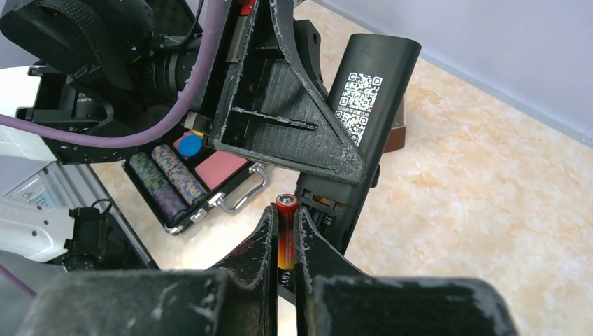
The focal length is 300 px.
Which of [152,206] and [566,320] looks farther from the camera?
[152,206]

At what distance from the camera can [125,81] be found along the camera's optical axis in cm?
20.6

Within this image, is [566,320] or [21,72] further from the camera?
[566,320]

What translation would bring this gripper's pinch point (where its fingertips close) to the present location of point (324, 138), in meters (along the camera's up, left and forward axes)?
(0.036, -0.018, 0.004)

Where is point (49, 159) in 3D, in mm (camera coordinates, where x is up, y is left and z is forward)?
(9, 206, 248)

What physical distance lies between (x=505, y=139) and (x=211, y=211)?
57.7cm

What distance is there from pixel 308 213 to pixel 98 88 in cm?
18.5

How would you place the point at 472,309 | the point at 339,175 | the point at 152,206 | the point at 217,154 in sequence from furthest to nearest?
the point at 217,154, the point at 152,206, the point at 339,175, the point at 472,309

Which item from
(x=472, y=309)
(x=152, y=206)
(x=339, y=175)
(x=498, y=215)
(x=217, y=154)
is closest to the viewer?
(x=472, y=309)

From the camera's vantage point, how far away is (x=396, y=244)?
0.508 m

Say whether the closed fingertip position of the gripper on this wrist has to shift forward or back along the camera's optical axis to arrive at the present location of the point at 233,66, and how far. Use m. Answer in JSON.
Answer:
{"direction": "forward", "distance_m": 0.021}

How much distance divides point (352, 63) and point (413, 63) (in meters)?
0.031

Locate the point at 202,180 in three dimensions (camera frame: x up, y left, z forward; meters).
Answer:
(-0.020, 0.182, 0.584)

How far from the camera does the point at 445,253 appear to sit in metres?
0.491

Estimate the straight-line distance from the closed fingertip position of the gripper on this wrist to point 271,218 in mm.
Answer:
27

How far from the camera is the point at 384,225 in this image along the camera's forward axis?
52.5 centimetres

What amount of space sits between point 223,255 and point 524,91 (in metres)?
0.671

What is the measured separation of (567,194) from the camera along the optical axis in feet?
1.676

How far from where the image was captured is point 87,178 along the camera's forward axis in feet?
2.112

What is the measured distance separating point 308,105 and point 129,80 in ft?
0.452

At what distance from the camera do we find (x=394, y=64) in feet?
0.491

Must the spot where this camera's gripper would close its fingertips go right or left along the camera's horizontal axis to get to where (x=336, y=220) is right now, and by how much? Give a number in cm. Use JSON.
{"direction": "right", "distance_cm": 2.4}

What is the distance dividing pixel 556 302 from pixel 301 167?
0.516 m

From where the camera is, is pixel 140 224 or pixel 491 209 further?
pixel 140 224

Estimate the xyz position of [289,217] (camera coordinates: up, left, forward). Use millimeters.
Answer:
(-20, 3, 131)

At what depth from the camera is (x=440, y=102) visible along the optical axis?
0.630 meters

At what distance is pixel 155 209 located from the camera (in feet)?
1.812
